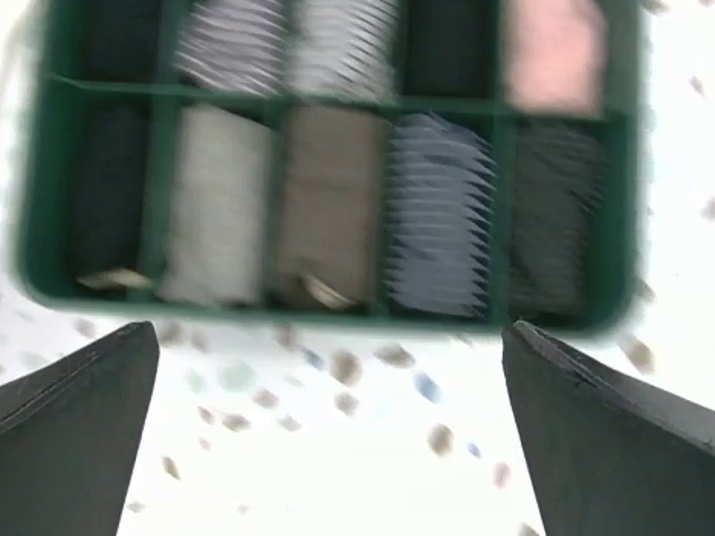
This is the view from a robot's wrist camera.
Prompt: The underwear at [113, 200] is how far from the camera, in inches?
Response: I'd say 12.5 in.

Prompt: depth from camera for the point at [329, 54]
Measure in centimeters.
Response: 31.7 cm or so.

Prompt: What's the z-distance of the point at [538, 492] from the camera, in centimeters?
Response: Its depth is about 12.8 cm.

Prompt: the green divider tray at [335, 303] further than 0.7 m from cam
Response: no

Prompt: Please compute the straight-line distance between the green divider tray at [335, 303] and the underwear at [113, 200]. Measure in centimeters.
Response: Around 13.1 cm.

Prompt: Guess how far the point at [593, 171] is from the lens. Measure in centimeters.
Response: The point at [593, 171] sits about 31.4 cm away.

